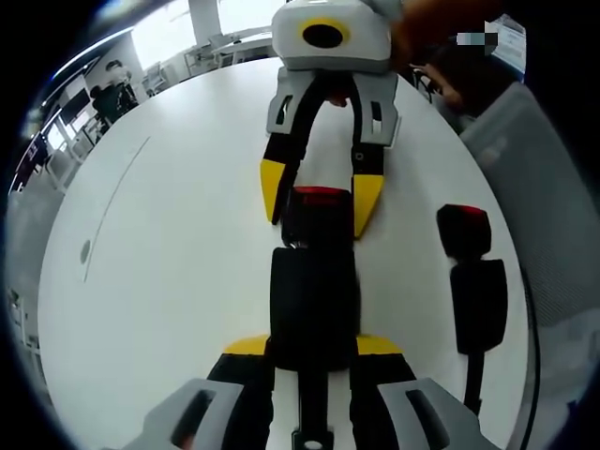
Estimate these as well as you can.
The camera sees the spot at pixel column 436, row 146 at a depth of 0.207 metres.
The camera sees the spot at pixel column 229, row 363 at a depth of 0.071 metres.
The camera sees the spot at pixel column 193, row 318 at a depth of 0.124 metres.
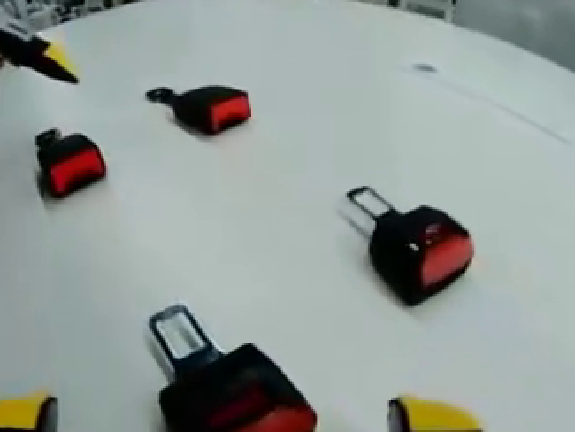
The camera sees the spot at pixel column 473, row 401 at a depth of 0.146 metres.
The camera sees the spot at pixel column 298, row 307 at a depth of 0.186 metres.
The camera sees the spot at pixel column 20, row 186 at a depth of 0.271 metres.
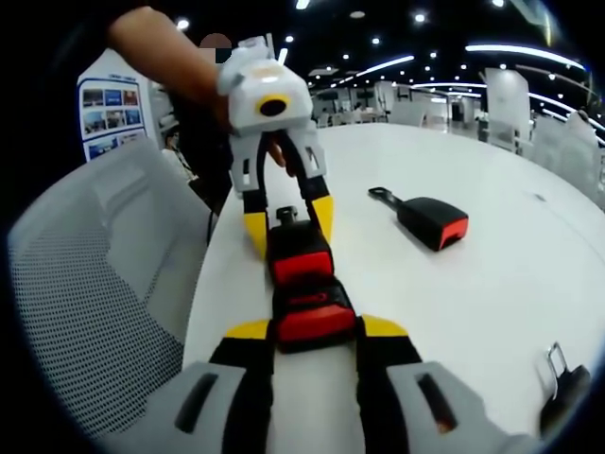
The camera sees the spot at pixel column 336, row 119 at a depth of 4.693 metres.
The camera sees the spot at pixel column 466, row 278 at a depth of 0.127 metres.
The camera sees the spot at pixel column 474, row 304 at a depth of 0.106 metres.
